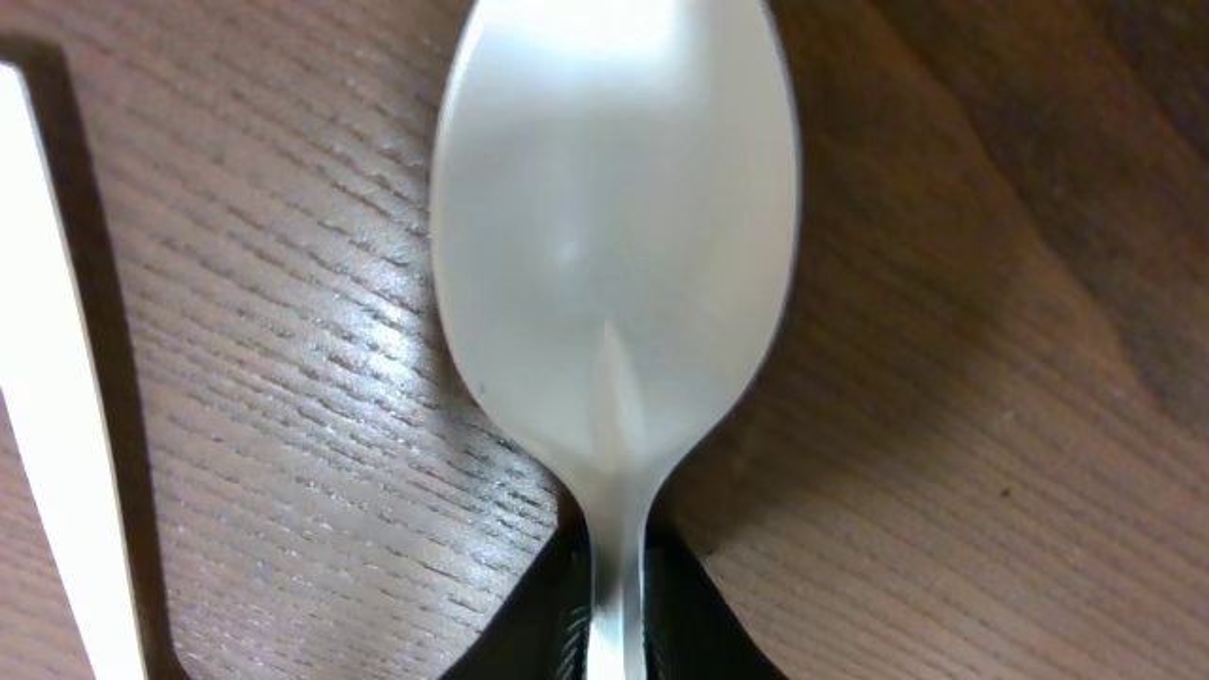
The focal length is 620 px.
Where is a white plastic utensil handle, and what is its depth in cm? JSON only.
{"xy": [48, 374], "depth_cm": 8.0}
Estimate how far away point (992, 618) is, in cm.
10.3
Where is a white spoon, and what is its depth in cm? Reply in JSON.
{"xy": [614, 163], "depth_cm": 6.8}
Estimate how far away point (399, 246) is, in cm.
7.5
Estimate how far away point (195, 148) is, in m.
0.070
